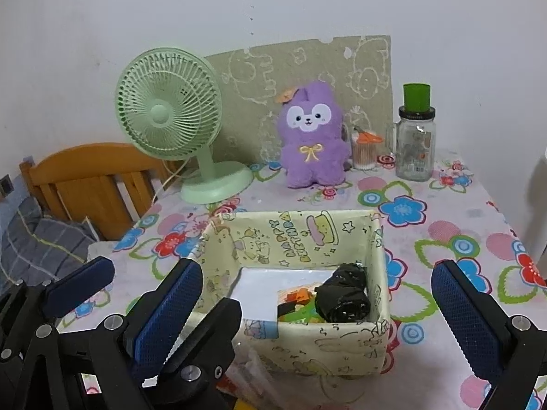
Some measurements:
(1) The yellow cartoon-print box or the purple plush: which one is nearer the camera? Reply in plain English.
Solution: The yellow cartoon-print box, by the look of it.
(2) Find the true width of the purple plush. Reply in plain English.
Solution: Roughly 4.7in.
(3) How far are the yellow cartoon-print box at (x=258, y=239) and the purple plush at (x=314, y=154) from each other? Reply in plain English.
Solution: Straight line: 9.8in.
